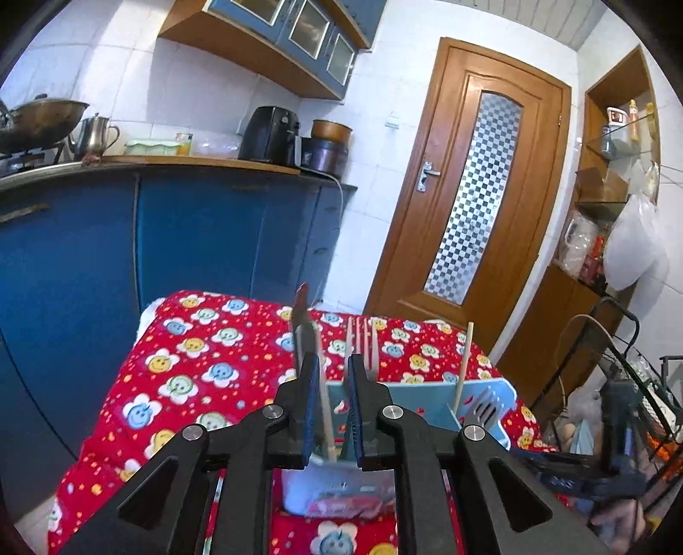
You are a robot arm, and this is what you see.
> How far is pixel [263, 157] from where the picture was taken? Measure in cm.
Estimated at 97.7 cm.
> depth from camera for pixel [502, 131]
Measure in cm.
About 103.6 cm.
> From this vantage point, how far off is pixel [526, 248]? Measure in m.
The camera is 1.172 m from pixel [526, 248].
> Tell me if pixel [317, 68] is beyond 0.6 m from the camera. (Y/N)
Y
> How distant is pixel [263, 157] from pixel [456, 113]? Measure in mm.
Close to 1070 mm.
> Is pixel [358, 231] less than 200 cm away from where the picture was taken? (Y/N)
Y
